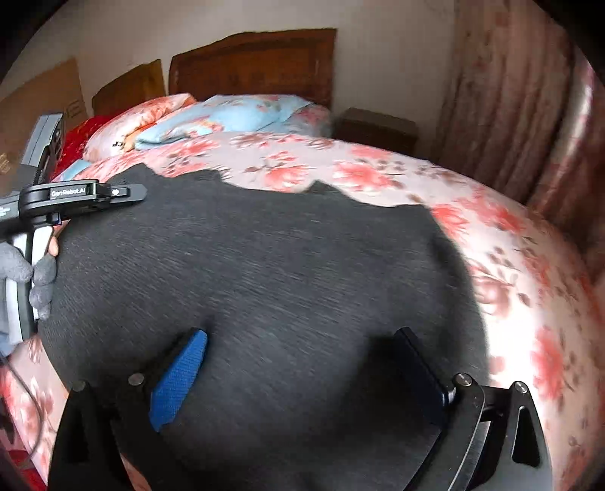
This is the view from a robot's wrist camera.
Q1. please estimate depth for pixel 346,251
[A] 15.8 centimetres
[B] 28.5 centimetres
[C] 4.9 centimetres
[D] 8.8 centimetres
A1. A

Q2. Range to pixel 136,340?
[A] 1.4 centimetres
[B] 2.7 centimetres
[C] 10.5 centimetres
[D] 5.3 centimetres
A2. C

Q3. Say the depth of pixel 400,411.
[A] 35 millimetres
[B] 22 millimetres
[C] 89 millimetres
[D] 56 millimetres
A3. C

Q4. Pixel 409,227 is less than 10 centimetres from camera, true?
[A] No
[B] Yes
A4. A

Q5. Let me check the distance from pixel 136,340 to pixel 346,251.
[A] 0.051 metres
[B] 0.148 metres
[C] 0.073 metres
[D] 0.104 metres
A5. B

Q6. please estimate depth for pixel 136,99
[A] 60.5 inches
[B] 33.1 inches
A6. A

